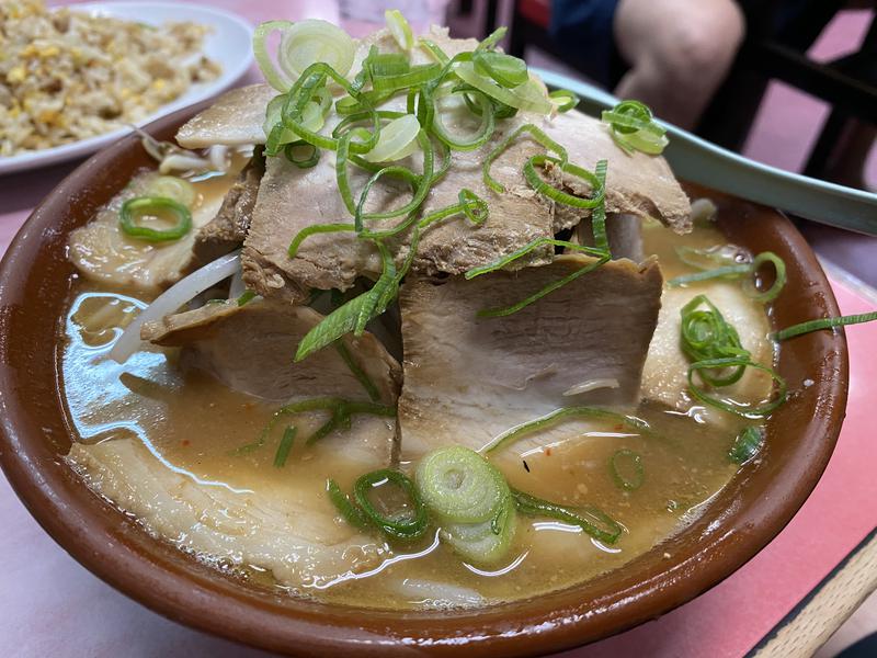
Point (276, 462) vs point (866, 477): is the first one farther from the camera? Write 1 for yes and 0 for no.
0
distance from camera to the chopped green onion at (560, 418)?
about 24.5 centimetres
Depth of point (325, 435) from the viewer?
about 24.1 centimetres
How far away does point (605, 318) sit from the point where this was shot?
about 23.4 centimetres
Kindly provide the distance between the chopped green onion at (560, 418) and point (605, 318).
about 2.8 centimetres
